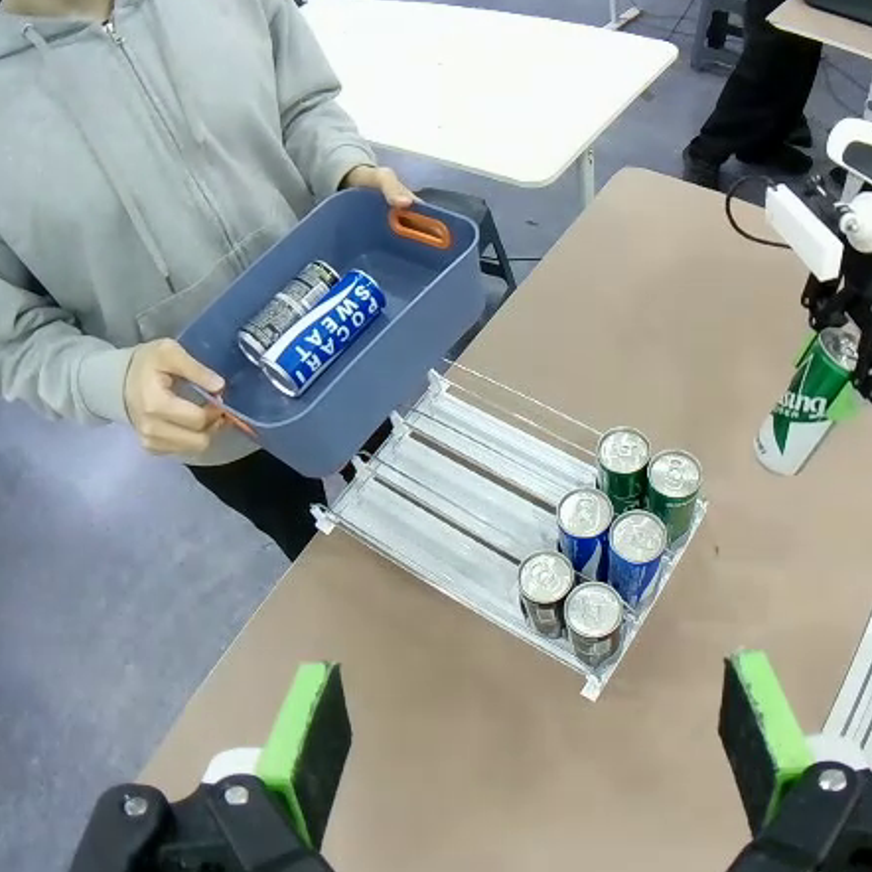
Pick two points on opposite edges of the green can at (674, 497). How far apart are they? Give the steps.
True span ≈ 4.6 cm
Edge pixels: (648, 497), (697, 497)
Span in pixels = 697 - 648 = 49 px
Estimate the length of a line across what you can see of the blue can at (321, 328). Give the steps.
True span ≈ 5.0 cm
Edge pixels: (305, 313), (342, 349)
Span in pixels = √((342 - 305)² + (349 - 313)²) = 52 px
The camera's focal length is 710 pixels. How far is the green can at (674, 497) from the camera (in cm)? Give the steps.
Depth = focal length · true span / span in pixels = 710 · 4.6 / 49 = 66.7 cm
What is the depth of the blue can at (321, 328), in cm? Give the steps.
Depth = focal length · true span / span in pixels = 710 · 5.0 / 52 = 68.3 cm
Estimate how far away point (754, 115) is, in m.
2.110
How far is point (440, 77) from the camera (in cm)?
135.1
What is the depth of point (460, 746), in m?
0.670
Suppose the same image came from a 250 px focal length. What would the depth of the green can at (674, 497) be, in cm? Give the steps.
Depth = focal length · true span / span in pixels = 250 · 4.6 / 49 = 23.5 cm
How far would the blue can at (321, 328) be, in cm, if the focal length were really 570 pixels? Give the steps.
Depth = focal length · true span / span in pixels = 570 · 5.0 / 52 = 54.8 cm
